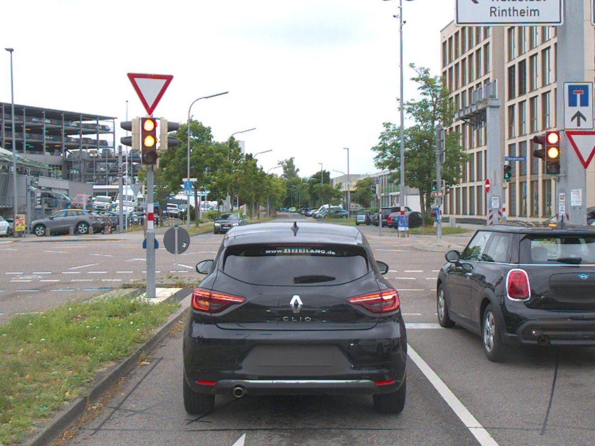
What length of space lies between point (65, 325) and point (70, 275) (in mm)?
10558

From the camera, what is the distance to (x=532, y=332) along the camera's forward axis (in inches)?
296

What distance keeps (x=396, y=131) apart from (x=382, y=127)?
2.53 meters

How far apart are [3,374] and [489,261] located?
17.2 feet

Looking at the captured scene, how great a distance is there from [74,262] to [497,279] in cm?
1817

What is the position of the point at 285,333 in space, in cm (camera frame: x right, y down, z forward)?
(-9, 75, 539)

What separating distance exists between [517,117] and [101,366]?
67.6 m

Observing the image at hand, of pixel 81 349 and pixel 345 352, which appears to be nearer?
pixel 345 352

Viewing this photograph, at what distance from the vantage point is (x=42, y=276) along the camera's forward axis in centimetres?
1899

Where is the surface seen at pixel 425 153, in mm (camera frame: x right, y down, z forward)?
(9487, -4892, 55706)

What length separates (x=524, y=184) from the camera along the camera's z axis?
68754mm

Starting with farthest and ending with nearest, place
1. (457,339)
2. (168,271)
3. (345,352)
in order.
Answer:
(168,271), (457,339), (345,352)

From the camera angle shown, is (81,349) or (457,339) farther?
(457,339)

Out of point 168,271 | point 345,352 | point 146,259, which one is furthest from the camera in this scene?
point 146,259

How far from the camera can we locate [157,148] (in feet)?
218

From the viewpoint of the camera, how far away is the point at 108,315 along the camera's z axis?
1060cm

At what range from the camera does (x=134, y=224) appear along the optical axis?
5570 cm

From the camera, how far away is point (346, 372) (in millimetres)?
5324

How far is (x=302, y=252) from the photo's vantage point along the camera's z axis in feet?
17.7

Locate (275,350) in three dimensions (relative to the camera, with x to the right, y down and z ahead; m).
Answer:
(-0.16, 0.86, 5.36)

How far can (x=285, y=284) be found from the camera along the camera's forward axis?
5398 millimetres

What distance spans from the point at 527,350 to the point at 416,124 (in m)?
52.0

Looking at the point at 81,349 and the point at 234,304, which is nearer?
the point at 234,304
